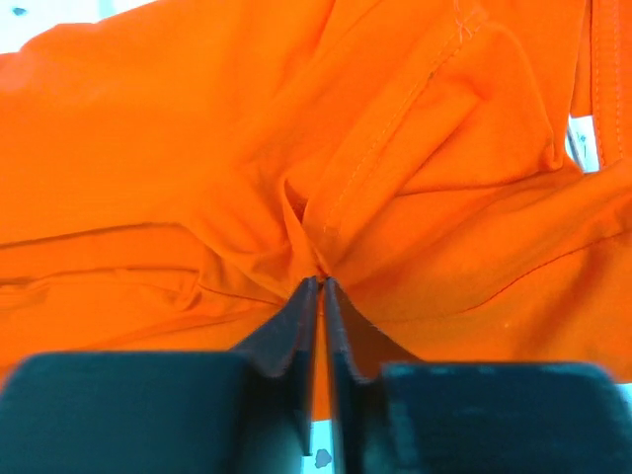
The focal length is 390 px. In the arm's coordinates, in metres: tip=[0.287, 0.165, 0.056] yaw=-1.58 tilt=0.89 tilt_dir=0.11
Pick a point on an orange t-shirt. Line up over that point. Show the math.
Orange t-shirt: pixel (204, 155)
Where the gripper would land: (320, 289)
Error right in the picture ≈ -0.065 m
Error up in the picture ≈ 0.061 m
Picture right, in the arm's axes = (cos(yaw), sin(yaw)) = (cos(-1.58), sin(-1.58)) = (-0.009, -1.000)
Picture up, in the arm's axes = (-sin(yaw), cos(yaw)) = (1.000, -0.009)
Move = error right × picture right + error up × picture up = -0.065 × (-0.009, -1.000) + 0.061 × (1.000, -0.009) = (0.062, 0.064) m
New position = tip + move = (0.287, 0.165) + (0.062, 0.064) = (0.349, 0.229) m
Distance to move = √(0.062² + 0.064²) = 0.089 m
Lined up to begin with (within 0.02 m)? 0.089 ≥ 0.02, so no
